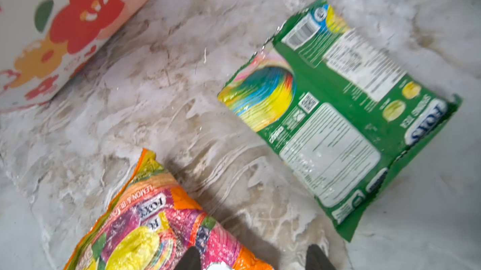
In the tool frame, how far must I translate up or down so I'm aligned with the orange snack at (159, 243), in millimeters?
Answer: 77mm down.
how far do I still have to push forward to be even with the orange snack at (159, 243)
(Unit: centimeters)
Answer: 6.7cm.
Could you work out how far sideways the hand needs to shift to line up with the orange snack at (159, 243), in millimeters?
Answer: 76mm left.
